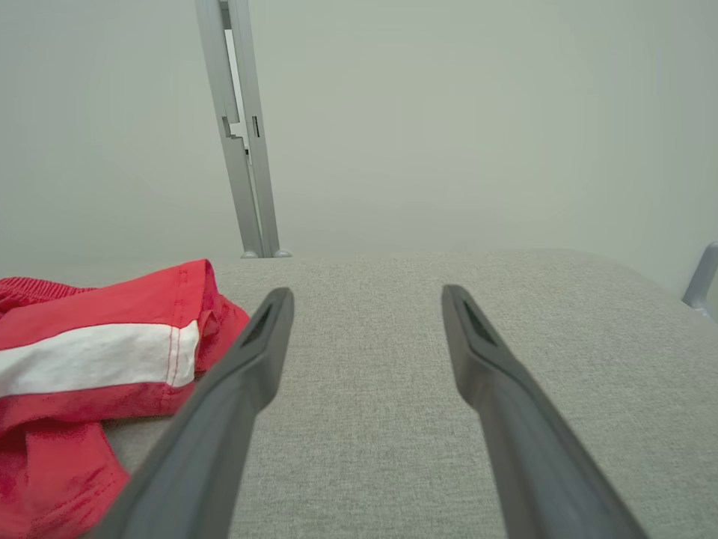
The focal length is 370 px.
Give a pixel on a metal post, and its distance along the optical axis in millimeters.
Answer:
(236, 150), 679 millimeters

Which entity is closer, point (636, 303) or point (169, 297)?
point (169, 297)

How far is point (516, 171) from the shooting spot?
0.711 meters

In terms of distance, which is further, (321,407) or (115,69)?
(115,69)

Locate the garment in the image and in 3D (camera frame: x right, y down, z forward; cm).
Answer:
(39, 374), at (-17.0, 5.6, 19.0)

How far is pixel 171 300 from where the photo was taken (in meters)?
0.245

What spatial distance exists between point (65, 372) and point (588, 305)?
41.5 cm

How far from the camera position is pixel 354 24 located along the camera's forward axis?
1.938 feet

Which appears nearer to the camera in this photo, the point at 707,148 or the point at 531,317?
the point at 531,317

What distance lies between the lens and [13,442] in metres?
0.201

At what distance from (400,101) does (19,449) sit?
65.4 centimetres

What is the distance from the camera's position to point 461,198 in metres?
0.732

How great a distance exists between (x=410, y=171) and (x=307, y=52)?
27.0cm

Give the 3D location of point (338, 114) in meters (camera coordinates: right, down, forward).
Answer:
(-0.035, -0.274, 0.654)

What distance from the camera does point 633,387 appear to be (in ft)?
0.868

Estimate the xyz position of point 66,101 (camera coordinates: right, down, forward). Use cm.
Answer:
(-51.2, -29.5, 62.5)

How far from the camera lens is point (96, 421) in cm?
20.8

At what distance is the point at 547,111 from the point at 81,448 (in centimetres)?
77.4

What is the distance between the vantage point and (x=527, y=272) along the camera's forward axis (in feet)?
1.382
